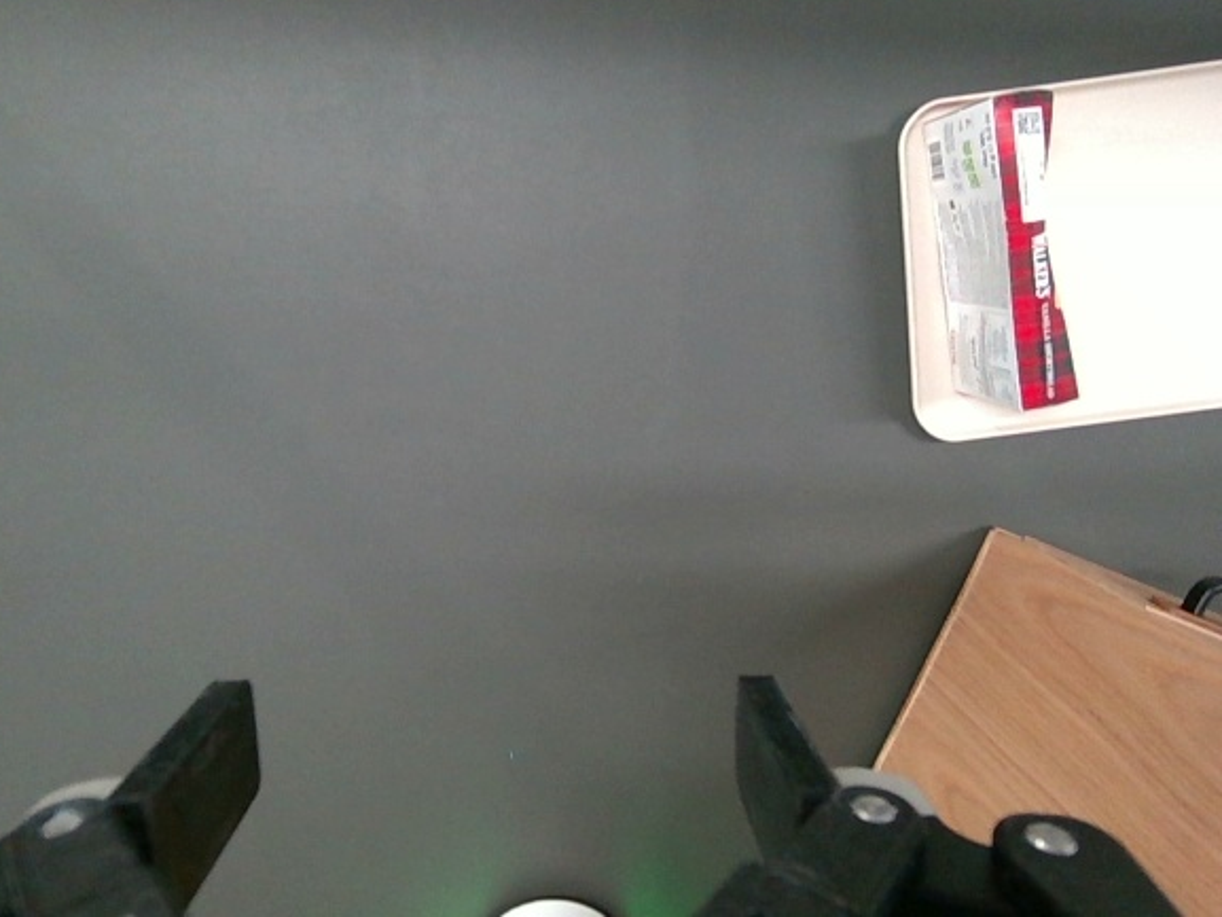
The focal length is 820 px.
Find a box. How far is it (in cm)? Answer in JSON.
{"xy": [1004, 250], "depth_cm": 54.7}
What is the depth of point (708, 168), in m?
0.634
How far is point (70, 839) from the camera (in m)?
0.100
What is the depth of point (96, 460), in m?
0.681
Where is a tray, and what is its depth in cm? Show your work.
Position in the image: (1138, 242)
Edge pixels: (1058, 85), (1077, 426)
Size in the image = √((1077 - 1058)² + (426 - 85)²) = 342 px
Real size ≈ 26.7 cm
Distance = focal length · real size / size in the image = 820 · 26.7 / 342 = 64.0 cm
